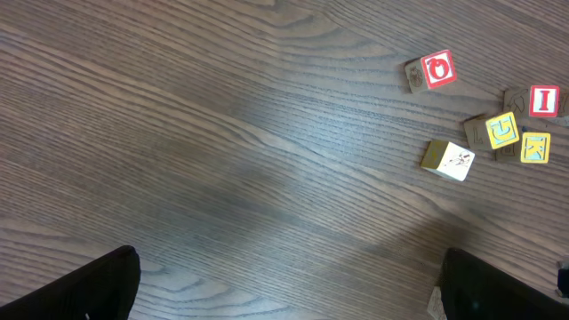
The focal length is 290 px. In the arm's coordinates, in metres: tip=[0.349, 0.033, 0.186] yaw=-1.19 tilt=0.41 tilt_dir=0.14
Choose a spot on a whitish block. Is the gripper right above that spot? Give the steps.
Whitish block: pixel (447, 160)
Spot straight below the gripper: (263, 183)
Gap right in the picture ≈ 0.172 m
Gap up in the picture ≈ 0.027 m
Picture right, in the arm's axes = (cos(yaw), sin(yaw)) = (cos(-1.19), sin(-1.19)) = (0.372, -0.928)
Picture up, in the arm's axes = (-sin(yaw), cos(yaw)) = (0.928, 0.372)
Move = gap right × picture right + gap up × picture up = 0.172 × (0.372, -0.928) + 0.027 × (0.928, 0.372) = (0.089, -0.150) m
Goal = tip + move = (0.349, 0.033) + (0.089, -0.150) = (0.438, -0.117) m
Length of the move = √(0.089² + (-0.150)²) = 0.174 m
Lined up (within 0.02 m)? 0.174 ≥ 0.02, so no
